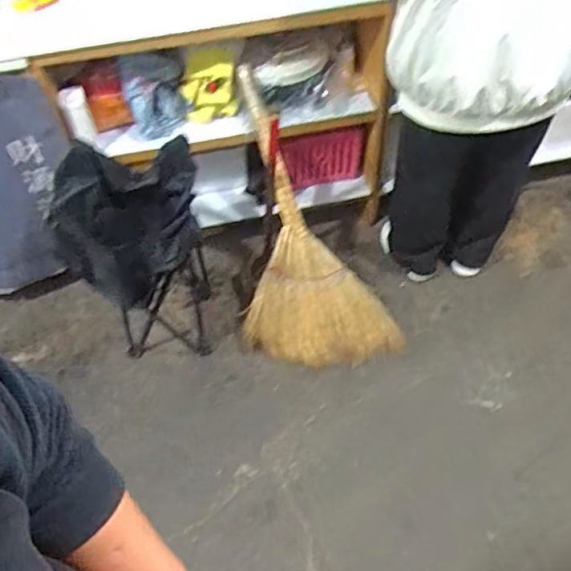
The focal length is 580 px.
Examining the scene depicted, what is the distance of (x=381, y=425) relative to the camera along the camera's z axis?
1569 millimetres

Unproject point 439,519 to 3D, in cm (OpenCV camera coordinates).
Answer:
(38.1, 58.0, 143.3)

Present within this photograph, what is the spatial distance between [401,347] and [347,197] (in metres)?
0.536

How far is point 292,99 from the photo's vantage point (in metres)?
1.566

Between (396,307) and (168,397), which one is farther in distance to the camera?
(396,307)

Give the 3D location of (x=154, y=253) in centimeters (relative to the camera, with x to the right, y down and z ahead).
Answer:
(-33.5, -8.3, 147.5)

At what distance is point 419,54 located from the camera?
120.7 centimetres

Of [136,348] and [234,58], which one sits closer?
[234,58]

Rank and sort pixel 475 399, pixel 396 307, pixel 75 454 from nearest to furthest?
pixel 75 454 → pixel 475 399 → pixel 396 307

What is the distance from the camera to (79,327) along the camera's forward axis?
1.746 meters

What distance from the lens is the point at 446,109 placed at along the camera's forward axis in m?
1.269

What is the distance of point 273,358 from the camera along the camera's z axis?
5.546 ft

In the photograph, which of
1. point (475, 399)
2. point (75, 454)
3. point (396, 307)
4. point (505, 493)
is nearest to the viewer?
point (75, 454)

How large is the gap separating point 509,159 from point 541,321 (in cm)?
53.7

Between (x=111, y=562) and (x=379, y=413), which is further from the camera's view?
(x=379, y=413)

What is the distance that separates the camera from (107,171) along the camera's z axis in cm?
144.4

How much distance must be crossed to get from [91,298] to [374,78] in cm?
107.9

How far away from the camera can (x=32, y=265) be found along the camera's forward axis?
5.546 ft

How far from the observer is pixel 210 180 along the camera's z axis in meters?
1.799

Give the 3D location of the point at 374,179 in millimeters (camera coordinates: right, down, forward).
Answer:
(282, -335, 1820)

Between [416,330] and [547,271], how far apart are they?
0.537 meters

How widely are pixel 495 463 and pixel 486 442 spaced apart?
0.060m

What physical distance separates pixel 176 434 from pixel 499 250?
117.0cm
